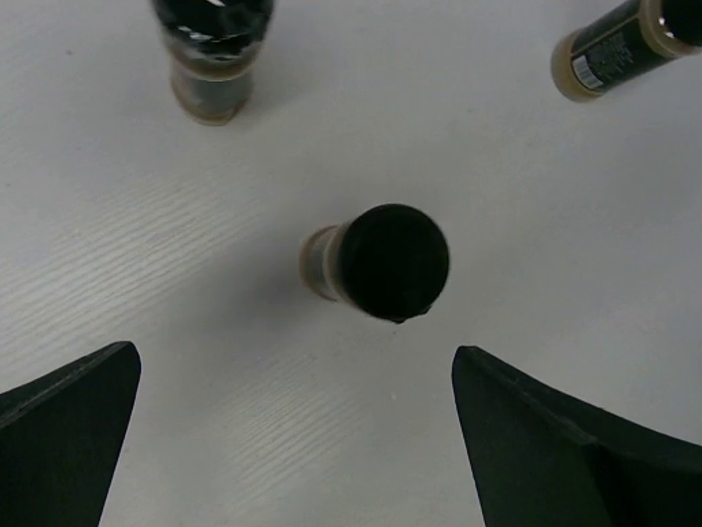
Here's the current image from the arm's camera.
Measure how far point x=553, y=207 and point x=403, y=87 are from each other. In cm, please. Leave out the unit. 11
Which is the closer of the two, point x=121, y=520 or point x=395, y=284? point x=395, y=284
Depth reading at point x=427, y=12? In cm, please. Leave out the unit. 30
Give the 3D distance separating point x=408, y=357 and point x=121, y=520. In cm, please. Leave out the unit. 17
